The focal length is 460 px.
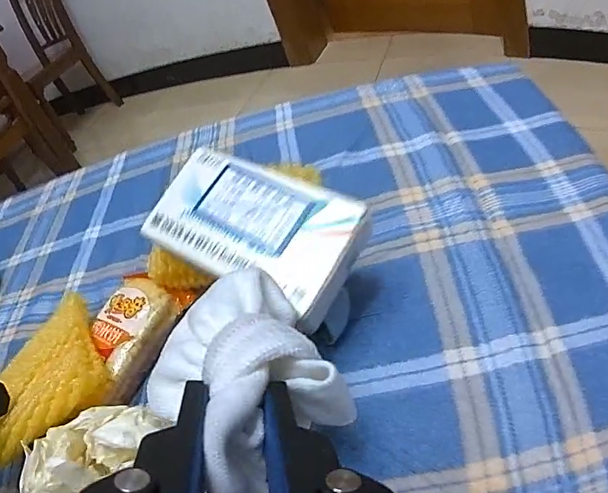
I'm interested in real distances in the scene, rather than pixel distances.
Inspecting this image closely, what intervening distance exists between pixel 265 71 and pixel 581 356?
1929 mm

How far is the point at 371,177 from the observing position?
26.4cm

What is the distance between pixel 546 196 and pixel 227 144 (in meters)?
0.23

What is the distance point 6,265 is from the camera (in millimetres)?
319

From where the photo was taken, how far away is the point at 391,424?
158mm

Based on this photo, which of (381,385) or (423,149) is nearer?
(381,385)

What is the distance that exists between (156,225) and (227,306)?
0.07 m

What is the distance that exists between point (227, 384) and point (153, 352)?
0.366 feet

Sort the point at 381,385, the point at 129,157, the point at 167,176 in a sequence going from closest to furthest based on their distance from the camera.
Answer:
the point at 381,385 < the point at 167,176 < the point at 129,157

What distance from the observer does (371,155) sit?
279 millimetres

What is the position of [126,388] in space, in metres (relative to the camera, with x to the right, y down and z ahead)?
(-0.081, 0.066, 0.190)

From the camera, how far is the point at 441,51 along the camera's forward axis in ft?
5.28

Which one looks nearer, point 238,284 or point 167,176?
point 238,284

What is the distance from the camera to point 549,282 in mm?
181

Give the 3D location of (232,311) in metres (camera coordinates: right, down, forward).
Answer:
(-0.022, 0.020, 0.139)

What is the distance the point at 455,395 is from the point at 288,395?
0.271ft

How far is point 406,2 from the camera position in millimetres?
1700

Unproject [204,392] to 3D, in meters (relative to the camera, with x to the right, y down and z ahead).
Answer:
(-0.024, 0.037, 0.108)

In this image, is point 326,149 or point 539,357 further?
point 326,149

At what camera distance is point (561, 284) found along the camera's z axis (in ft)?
0.58

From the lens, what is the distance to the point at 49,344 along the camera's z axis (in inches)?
7.44

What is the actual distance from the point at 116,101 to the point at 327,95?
213.3 cm

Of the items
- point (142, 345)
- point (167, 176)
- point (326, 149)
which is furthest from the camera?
point (167, 176)
